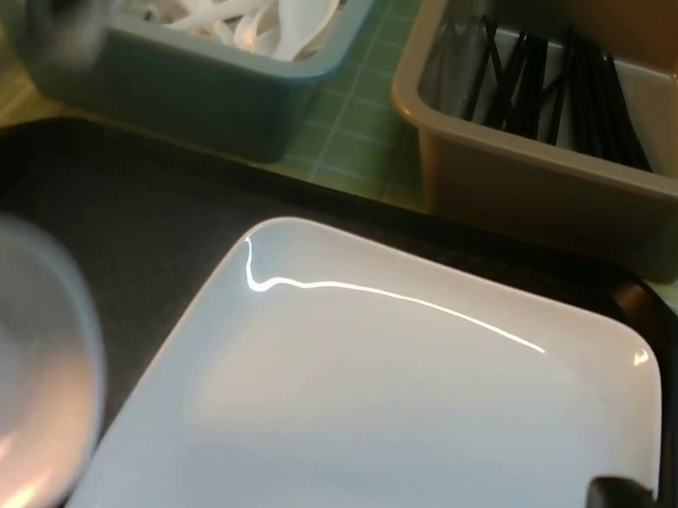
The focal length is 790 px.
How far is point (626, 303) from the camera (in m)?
0.458
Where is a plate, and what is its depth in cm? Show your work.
Pixel: (383, 410)
Edges: (114, 422), (660, 422)
Apparent size = 660 − 114 = 546 px
Real size ≈ 26.1 cm
Depth = focal length × real size / apparent size = 790 × 26.1 / 546 = 37.8 cm
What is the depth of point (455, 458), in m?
0.380
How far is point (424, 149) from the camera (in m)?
0.435
